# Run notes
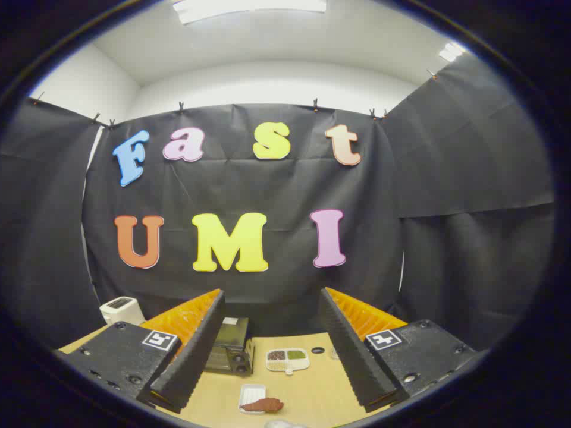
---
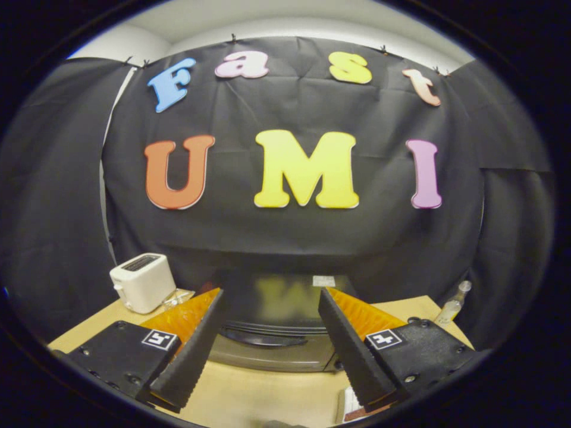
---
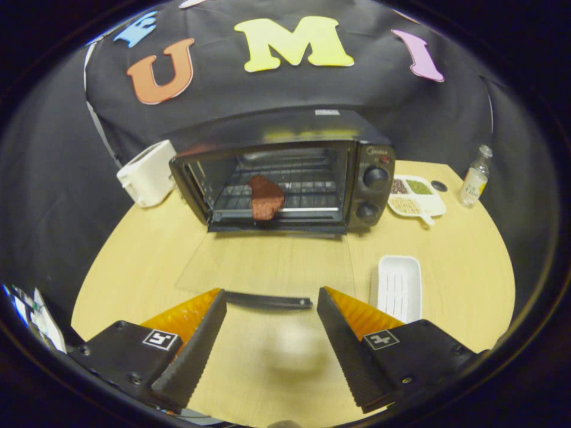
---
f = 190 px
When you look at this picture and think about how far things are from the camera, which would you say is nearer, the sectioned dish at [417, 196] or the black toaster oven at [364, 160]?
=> the black toaster oven
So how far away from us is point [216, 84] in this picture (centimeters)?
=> approximately 46.3 cm
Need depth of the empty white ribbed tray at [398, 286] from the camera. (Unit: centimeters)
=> approximately 23.9 cm
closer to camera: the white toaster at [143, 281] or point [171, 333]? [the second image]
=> point [171, 333]
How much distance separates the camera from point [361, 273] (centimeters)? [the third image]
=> approximately 27.9 cm
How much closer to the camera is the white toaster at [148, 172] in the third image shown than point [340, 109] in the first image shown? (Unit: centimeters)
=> 52.0 cm
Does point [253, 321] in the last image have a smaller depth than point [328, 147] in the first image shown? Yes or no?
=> yes
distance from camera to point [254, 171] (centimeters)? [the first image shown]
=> approximately 88.2 cm
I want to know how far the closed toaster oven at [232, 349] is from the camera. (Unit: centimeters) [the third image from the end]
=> approximately 38.8 cm
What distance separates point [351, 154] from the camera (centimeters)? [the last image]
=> approximately 23.4 cm
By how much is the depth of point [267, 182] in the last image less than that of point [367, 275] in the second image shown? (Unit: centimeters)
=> 25.1 cm
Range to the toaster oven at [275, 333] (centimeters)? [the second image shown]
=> approximately 23.8 cm
